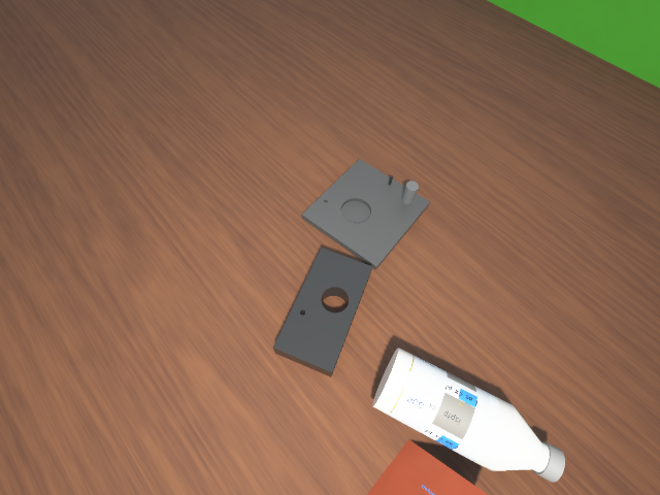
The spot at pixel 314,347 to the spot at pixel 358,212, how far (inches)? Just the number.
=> 8
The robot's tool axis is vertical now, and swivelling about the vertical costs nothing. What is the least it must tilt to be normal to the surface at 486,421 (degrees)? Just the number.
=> 2
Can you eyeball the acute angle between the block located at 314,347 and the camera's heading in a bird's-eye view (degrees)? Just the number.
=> 18
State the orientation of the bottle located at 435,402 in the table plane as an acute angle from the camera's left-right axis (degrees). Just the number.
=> 27
